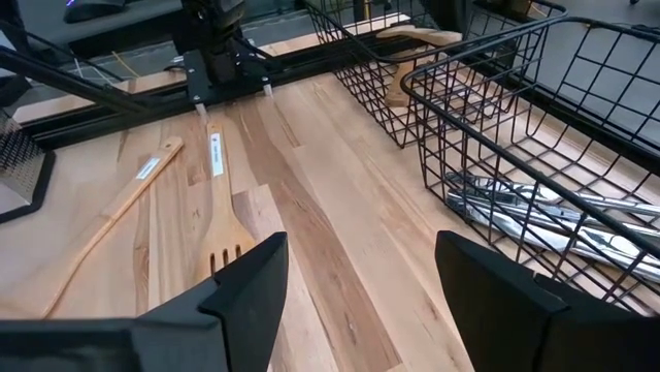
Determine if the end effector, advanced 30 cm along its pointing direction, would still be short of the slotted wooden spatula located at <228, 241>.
No.
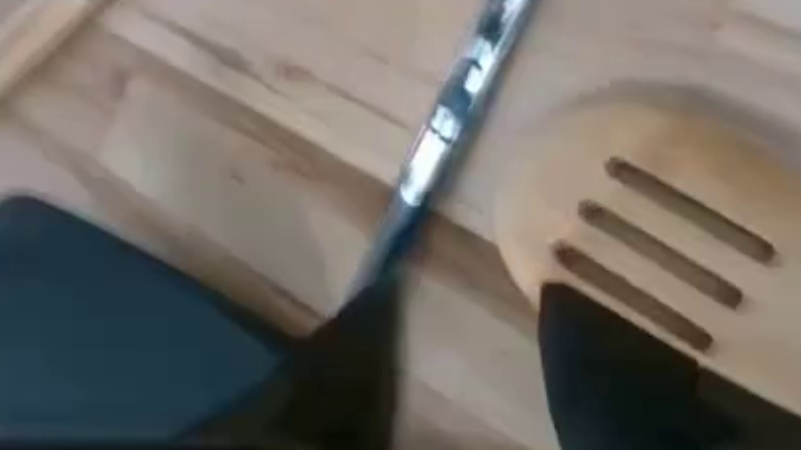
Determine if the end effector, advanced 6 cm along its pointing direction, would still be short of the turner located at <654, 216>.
No.
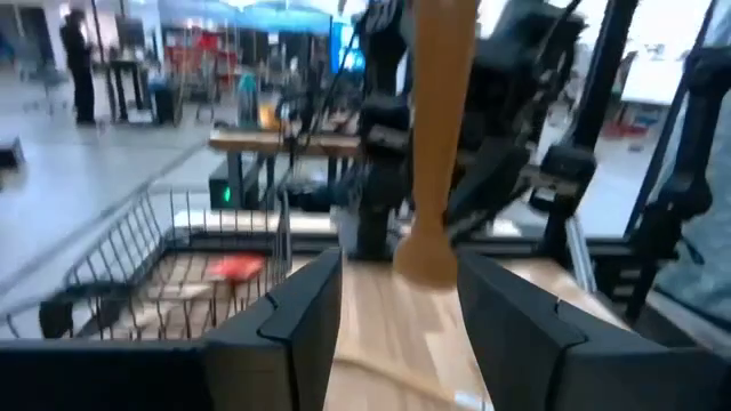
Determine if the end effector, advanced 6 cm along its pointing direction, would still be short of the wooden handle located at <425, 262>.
Yes.
